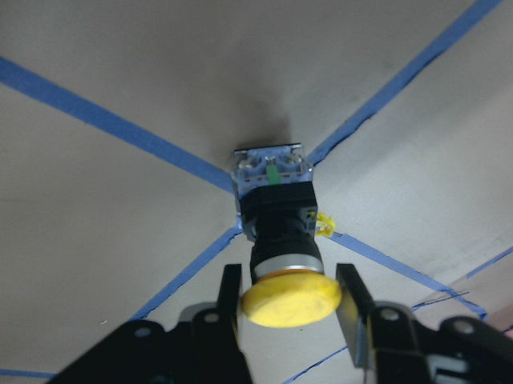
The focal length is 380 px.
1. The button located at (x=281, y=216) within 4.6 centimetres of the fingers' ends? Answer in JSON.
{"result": true}
